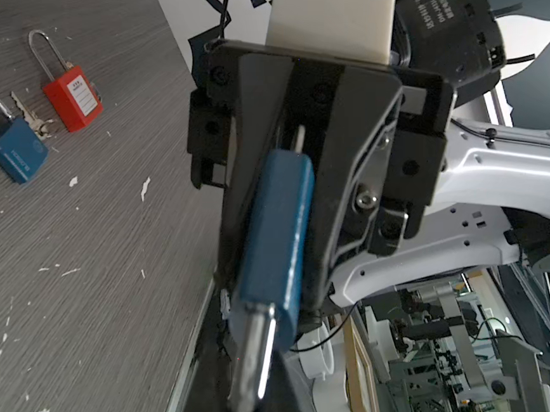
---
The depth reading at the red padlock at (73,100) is 35.0 cm.
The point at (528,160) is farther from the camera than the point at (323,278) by 23.6 cm.
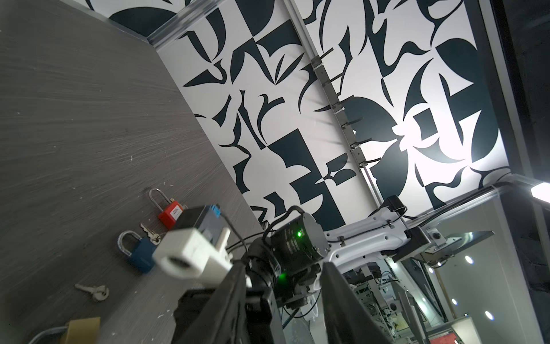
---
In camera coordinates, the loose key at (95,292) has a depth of 22.5 cm.
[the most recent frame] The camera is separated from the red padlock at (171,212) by 35.3 cm.
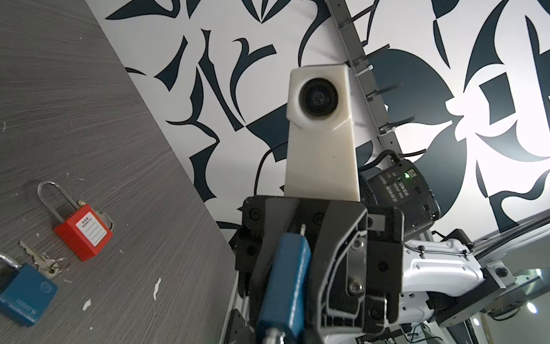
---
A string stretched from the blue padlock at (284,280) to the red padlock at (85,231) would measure 30.1 cm.
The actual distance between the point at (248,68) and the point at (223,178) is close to 25.3 cm.
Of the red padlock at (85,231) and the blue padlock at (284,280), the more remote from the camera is the red padlock.
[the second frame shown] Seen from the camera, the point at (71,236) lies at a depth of 22.9 cm.
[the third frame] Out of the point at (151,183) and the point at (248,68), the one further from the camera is the point at (248,68).
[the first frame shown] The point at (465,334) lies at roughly 89.9 cm from the camera.
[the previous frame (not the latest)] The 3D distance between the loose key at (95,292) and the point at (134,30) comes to 66.9 cm.
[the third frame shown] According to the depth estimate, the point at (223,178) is 72.7 cm from the camera.
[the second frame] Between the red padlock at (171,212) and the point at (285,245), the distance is 24.0 cm.
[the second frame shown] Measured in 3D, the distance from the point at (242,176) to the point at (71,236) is 55.1 cm.
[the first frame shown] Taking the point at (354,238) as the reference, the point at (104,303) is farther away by 20.6 cm.
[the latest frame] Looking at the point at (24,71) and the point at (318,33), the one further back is the point at (318,33).
